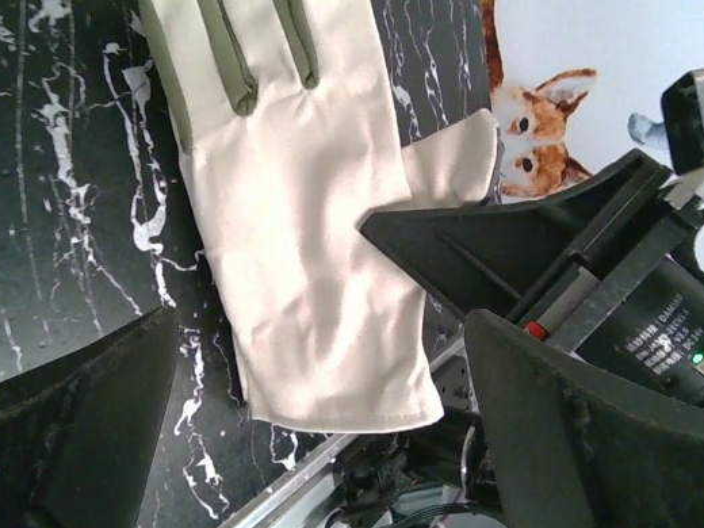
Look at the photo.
- What's the distance to the point at (x=391, y=30) from the camera position? (in inches) Tell me briefly.
- Looking through the camera, the point at (x=391, y=30) is about 17.1 inches away.
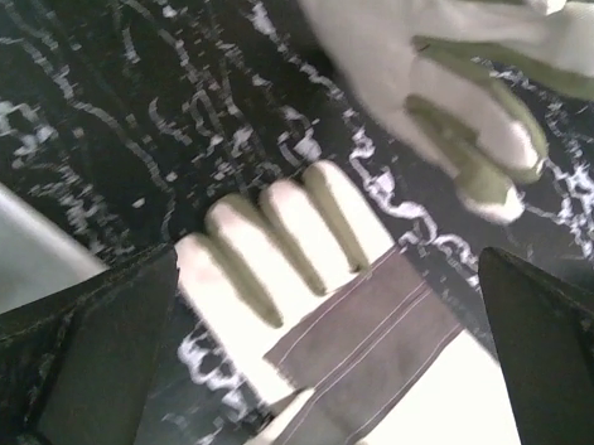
- What's the distance to the point at (x=238, y=122) from the camera position? (in inches) Tell me briefly.
- Looking through the camera, the point at (x=238, y=122) is about 13.8 inches away.
